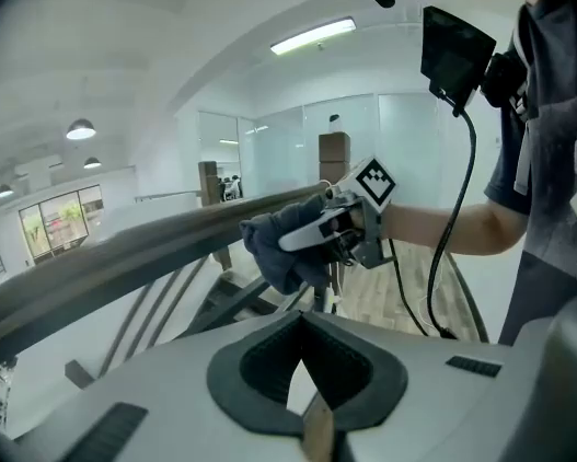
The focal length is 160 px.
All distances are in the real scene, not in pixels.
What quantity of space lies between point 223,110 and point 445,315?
13.290ft

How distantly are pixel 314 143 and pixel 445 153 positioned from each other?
189.5 centimetres

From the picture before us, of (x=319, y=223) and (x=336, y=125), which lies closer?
(x=319, y=223)

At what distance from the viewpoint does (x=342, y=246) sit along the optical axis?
24.5cm

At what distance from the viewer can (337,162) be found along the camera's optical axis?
753mm

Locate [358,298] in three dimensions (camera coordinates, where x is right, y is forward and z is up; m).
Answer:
(0.609, 1.313, -0.593)

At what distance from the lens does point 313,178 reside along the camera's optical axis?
2674 mm

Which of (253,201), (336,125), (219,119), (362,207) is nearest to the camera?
(362,207)

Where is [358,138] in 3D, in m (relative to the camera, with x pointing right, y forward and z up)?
(0.986, 2.073, 1.335)

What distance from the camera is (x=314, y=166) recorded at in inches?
102.34

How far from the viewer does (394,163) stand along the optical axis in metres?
1.91

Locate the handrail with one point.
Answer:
[112,265]

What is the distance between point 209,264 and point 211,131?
2289 millimetres

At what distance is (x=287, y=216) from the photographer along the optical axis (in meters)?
0.23

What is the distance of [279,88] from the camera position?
2.42 m

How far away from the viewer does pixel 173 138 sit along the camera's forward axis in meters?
2.11

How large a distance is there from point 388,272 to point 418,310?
57.4cm

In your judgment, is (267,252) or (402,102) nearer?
(267,252)

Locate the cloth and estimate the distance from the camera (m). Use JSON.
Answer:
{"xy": [268, 233], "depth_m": 0.222}
